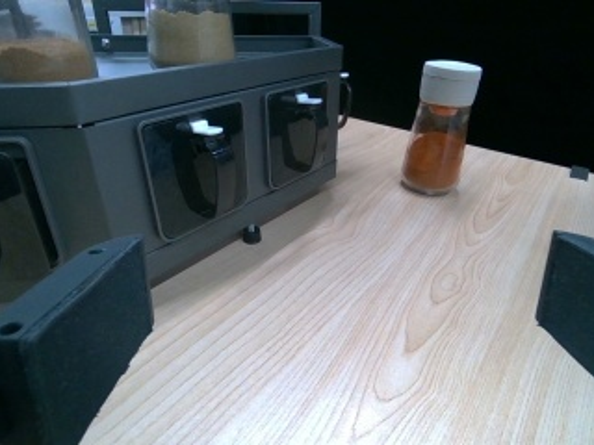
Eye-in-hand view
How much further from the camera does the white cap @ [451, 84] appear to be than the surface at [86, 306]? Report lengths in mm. about 294 millimeters
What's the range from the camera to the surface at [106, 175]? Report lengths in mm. about 201 millimeters
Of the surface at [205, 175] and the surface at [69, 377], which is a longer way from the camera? the surface at [205, 175]
